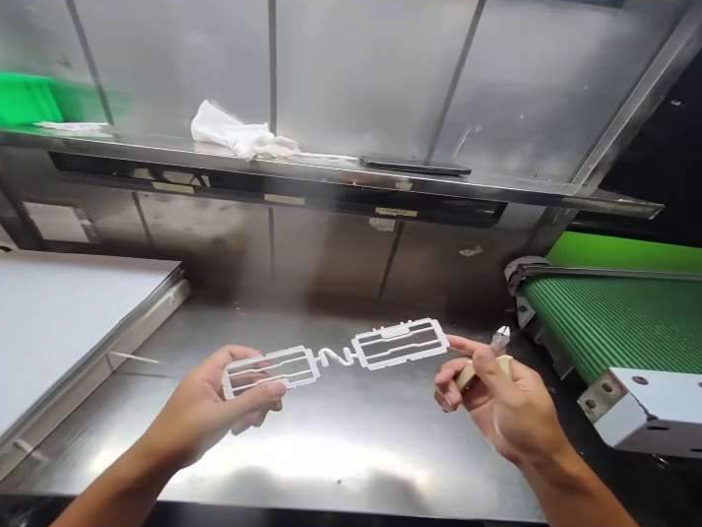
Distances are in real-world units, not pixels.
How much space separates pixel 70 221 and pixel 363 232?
59.4 centimetres

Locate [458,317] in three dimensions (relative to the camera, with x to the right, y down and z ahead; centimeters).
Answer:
(25.7, 17.4, 74.0)

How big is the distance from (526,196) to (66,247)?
920mm

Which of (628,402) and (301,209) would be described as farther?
(301,209)

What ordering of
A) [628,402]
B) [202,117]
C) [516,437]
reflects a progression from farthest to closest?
1. [202,117]
2. [628,402]
3. [516,437]

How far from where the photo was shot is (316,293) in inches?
29.60

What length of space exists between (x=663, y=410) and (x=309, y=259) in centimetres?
60.4

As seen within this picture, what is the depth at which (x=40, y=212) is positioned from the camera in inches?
25.14

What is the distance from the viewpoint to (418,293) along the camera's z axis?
2.390 feet

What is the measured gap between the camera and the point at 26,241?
68.8 centimetres

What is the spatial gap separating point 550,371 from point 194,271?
2.667 feet

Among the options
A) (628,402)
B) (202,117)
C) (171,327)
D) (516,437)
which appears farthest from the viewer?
(171,327)

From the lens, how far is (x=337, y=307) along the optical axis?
2.512 ft

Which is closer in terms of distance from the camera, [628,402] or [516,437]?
[516,437]

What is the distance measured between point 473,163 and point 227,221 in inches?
18.81

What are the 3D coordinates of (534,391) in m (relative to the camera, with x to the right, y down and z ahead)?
(0.159, 0.147, 0.257)

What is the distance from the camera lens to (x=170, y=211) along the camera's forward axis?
638 mm

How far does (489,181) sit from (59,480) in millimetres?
819

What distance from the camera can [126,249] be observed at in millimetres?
698

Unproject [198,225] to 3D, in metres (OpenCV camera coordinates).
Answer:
(-0.313, -0.098, 0.651)

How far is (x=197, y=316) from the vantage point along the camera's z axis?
67.1 centimetres

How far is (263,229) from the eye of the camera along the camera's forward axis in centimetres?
66.3
